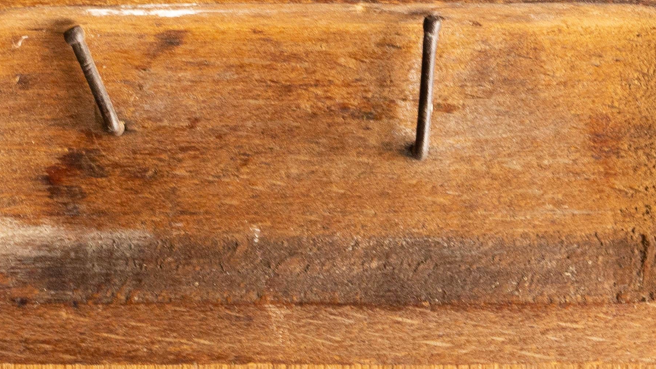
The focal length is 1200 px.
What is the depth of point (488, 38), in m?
0.170
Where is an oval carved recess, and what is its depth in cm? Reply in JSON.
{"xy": [329, 152], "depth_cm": 17.1}
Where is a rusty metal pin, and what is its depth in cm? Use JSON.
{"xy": [426, 86], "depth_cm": 15.8}
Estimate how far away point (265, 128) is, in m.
0.172
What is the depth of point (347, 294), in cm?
16.7
